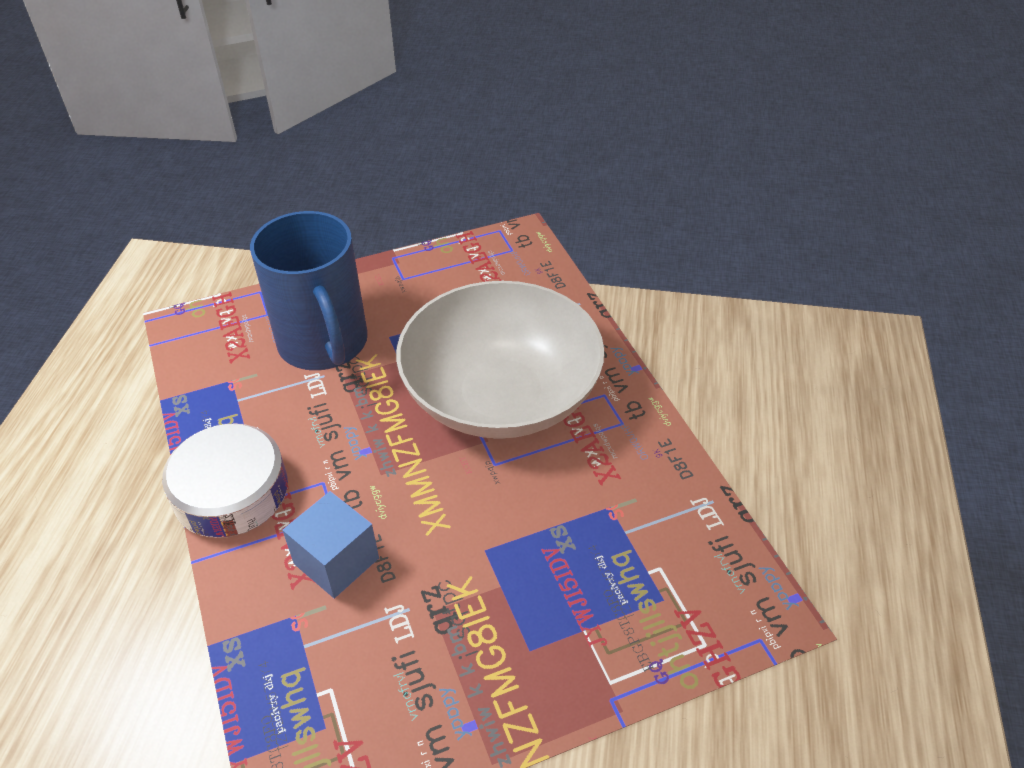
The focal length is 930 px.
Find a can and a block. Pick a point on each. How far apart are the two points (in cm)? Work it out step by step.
Can: at (225, 480), depth ≈ 66.6 cm
Block: at (331, 544), depth ≈ 61.9 cm
Gap in the image plane ≈ 9.3 cm
Depth gap = 66.6 - 61.9 = 4.7 cm
Distance = √(gap in the image plane² + depth gap²) = √(9.3² + 4.7²) = 10.4 cm
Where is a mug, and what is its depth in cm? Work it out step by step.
Pixel: (311, 289)
Edge pixels: (294, 212), (325, 369)
Size in pixels = √((325 - 294)² + (369 - 212)²) = 160 px
Real size ≈ 13.2 cm
Depth = focal length × real size / size in pixels = 930 × 13.2 / 160 = 76.7 cm
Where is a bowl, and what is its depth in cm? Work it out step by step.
Pixel: (500, 358)
Edge pixels: (397, 360), (603, 360)
Size in pixels = 603 - 397 = 206 px
Real size ≈ 16.3 cm
Depth = focal length × real size / size in pixels = 930 × 16.3 / 206 = 73.6 cm
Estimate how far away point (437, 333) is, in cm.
78.0
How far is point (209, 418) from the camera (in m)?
0.752
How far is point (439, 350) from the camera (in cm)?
77.9
